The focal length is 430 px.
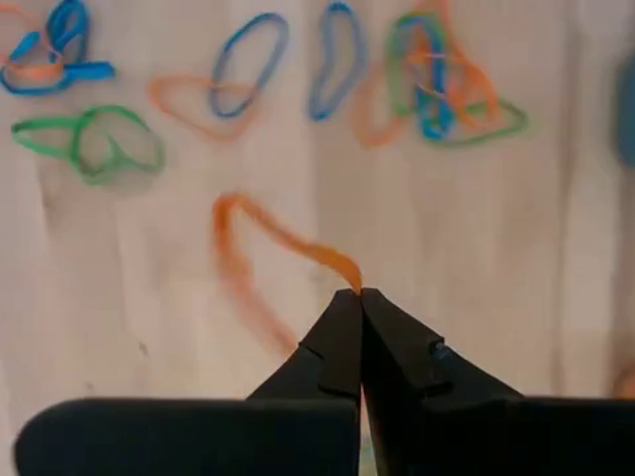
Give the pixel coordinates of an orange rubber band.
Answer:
(254, 251)

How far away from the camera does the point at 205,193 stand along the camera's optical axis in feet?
0.987

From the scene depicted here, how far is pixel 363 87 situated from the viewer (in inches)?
11.68

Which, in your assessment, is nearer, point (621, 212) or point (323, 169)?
point (323, 169)

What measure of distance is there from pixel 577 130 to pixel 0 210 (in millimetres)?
413

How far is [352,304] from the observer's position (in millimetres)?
96

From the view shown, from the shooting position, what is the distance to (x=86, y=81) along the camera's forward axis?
282 millimetres

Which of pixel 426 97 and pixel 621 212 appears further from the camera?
pixel 621 212

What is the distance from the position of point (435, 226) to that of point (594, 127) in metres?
0.139

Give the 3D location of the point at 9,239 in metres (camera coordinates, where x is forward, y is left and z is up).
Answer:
(0.295, 0.213, -0.001)

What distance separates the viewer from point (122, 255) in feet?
0.996

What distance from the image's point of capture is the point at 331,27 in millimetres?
288

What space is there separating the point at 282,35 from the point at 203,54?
0.178 ft

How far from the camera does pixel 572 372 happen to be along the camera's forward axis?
0.348 m

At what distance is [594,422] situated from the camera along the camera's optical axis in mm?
34

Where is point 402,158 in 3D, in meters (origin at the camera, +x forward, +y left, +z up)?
(0.307, -0.061, 0.057)

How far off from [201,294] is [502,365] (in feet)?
0.796

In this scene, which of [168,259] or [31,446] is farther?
[168,259]
